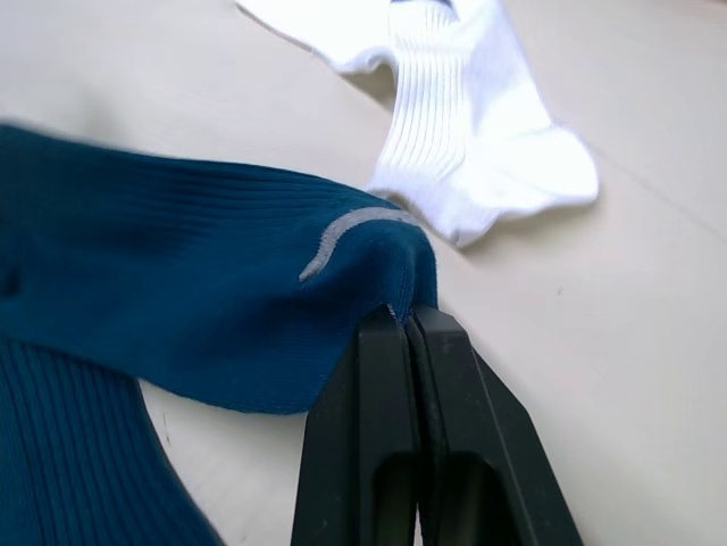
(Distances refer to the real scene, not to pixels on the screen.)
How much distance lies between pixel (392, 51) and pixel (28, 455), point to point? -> 9.0 in.
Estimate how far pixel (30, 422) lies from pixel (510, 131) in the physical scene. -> 8.6 in.
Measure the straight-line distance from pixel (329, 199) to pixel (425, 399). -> 3.0 in.
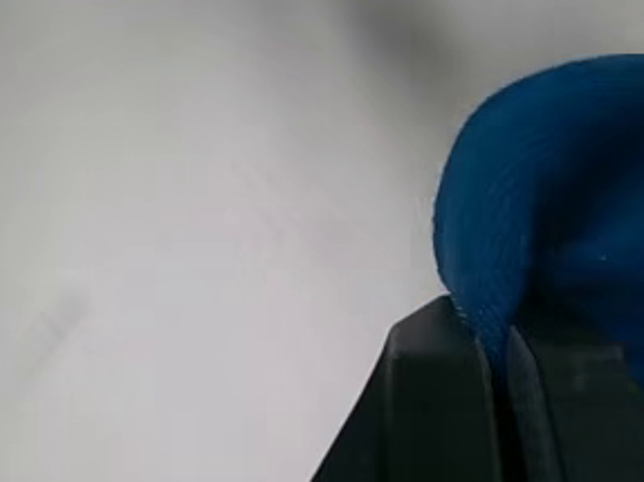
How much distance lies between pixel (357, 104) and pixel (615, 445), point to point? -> 4.8 in.
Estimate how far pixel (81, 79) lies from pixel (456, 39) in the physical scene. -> 3.4 in.
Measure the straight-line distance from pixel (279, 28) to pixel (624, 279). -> 4.7 in.
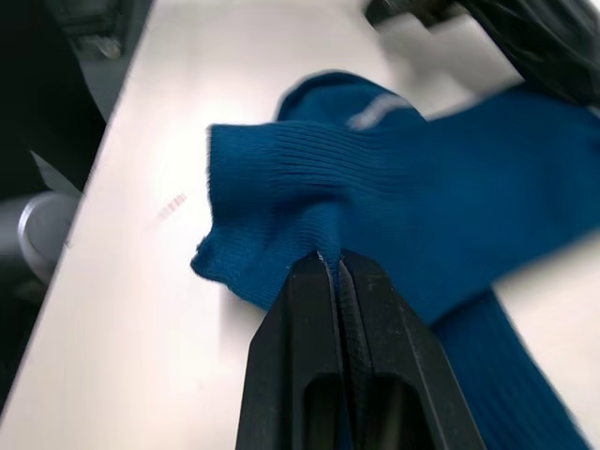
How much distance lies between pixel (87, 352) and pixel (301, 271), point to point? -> 3.7 in.
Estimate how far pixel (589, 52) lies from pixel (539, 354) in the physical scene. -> 4.5 in.
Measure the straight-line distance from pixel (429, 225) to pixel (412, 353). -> 2.9 in.
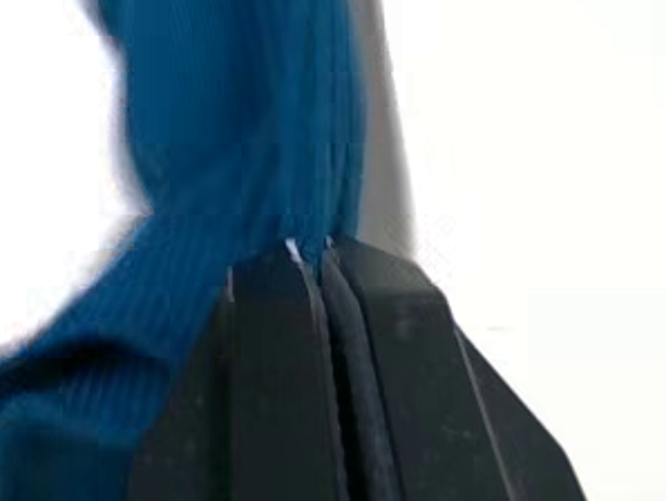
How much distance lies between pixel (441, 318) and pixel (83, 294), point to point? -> 1.8 in.
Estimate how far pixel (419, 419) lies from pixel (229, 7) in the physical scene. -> 3.6 in.
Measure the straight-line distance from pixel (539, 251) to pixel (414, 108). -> 1.2 in.
